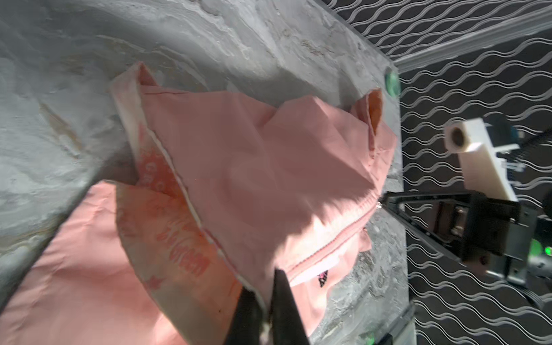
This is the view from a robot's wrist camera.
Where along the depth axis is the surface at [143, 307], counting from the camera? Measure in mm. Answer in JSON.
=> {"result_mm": 215}
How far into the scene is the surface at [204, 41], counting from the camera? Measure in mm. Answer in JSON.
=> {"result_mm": 276}
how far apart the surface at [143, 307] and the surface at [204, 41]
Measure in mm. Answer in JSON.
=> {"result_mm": 286}
